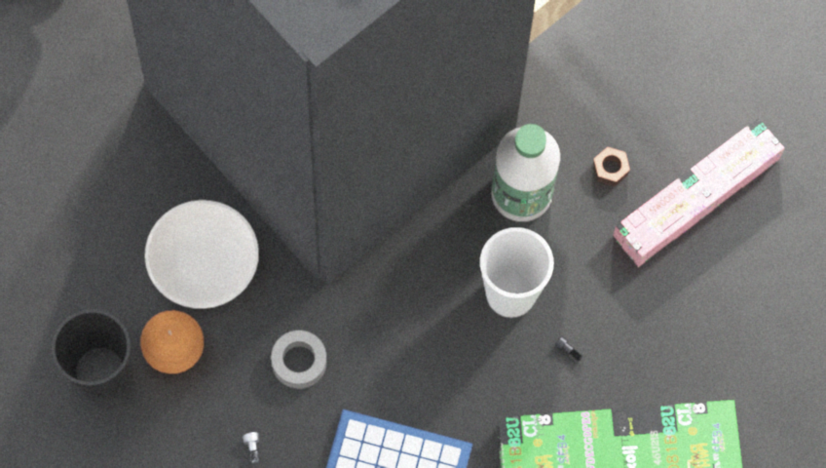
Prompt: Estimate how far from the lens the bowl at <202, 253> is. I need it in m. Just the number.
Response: 2.6

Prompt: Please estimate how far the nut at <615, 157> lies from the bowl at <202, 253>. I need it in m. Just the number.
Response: 0.4

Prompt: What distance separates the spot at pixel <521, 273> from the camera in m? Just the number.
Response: 2.6

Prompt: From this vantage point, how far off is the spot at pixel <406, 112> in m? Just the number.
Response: 2.3

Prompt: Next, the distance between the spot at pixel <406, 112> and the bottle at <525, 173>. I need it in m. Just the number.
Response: 0.2

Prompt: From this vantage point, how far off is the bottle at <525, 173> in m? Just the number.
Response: 2.5

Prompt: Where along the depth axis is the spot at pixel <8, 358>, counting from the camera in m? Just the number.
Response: 2.6

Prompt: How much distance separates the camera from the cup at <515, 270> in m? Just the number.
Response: 2.6

